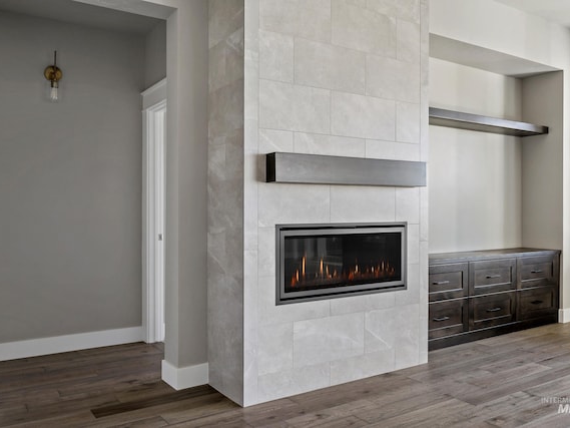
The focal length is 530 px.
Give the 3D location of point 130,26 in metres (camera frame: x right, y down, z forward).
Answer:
(-1.24, -1.50, 4.28)

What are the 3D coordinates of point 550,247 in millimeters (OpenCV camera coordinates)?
(2633, 328, 5317)

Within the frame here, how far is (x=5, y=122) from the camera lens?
3926mm

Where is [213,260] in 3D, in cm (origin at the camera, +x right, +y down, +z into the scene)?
(-44, 29, 331)

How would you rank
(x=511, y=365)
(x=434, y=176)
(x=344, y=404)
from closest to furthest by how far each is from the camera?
(x=344, y=404), (x=511, y=365), (x=434, y=176)

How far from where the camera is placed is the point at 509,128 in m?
5.00

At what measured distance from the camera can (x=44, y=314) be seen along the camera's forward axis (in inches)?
161

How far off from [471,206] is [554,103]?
1342mm

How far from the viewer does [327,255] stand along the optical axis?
11.0 feet

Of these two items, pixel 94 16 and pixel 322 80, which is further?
pixel 94 16

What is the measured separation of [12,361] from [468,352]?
338 centimetres

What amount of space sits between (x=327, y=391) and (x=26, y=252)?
2.47 meters

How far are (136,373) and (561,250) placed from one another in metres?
4.10

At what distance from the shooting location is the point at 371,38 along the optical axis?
138 inches

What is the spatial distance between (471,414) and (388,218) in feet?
4.31

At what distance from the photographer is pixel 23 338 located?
399cm

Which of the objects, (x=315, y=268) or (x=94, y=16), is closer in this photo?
(x=315, y=268)

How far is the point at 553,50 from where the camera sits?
16.7ft

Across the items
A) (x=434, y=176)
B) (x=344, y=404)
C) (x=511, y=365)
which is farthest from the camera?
(x=434, y=176)

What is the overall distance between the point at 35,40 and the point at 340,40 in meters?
2.35

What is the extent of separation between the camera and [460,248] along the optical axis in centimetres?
505

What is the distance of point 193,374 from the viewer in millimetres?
3318

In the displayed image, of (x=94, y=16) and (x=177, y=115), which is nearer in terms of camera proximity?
(x=177, y=115)
